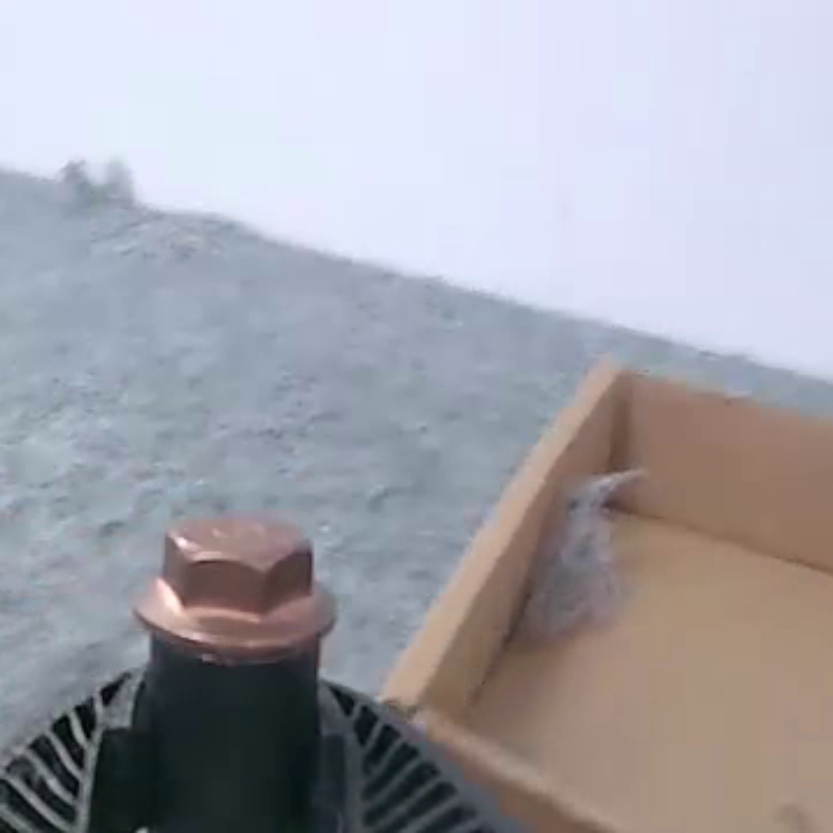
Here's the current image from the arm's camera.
Tell me the width of the bolt in the real world. A rough figure will do. Around 2 centimetres
How much distance separates the camera from the black sleeve? A rough figure will do. Around 12 centimetres
